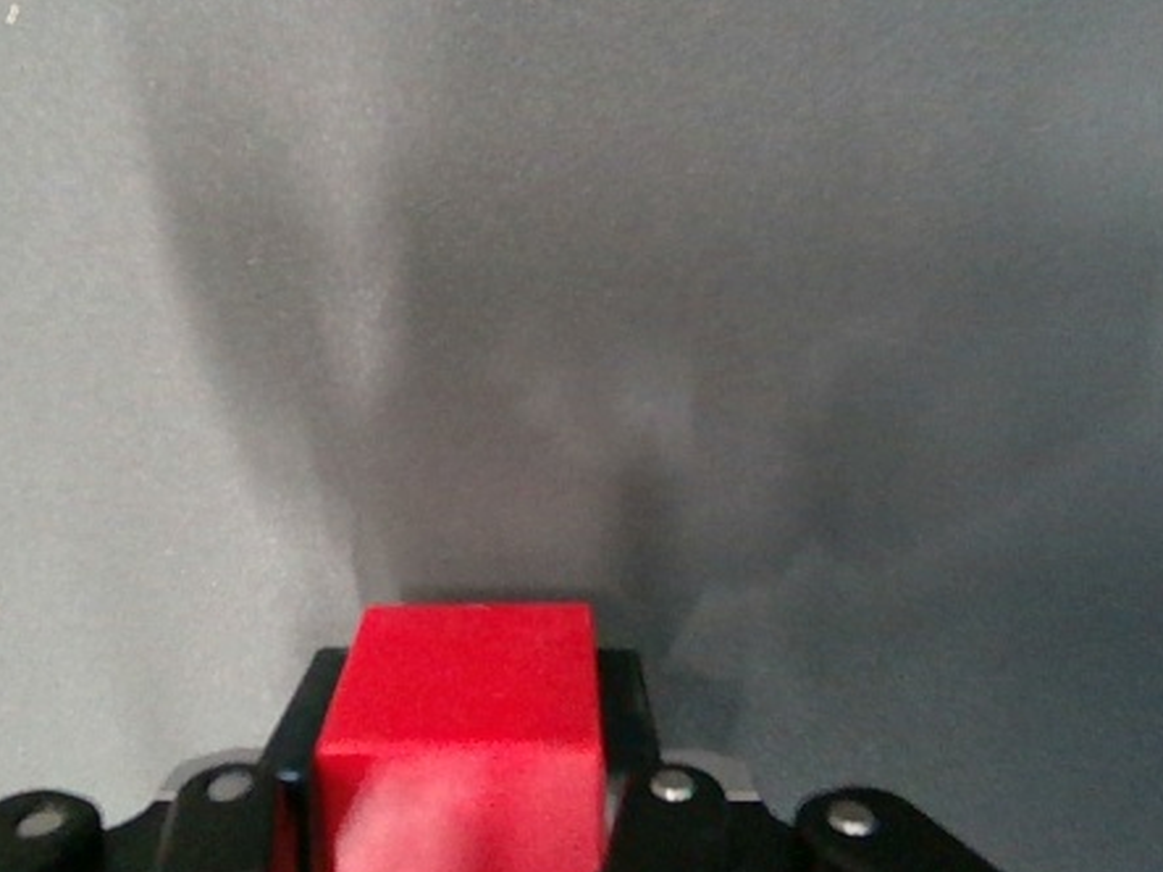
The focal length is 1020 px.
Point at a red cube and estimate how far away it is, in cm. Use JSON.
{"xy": [458, 752], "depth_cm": 11.6}
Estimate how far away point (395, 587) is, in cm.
16.4
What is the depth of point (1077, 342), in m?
0.14
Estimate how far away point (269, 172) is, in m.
0.14
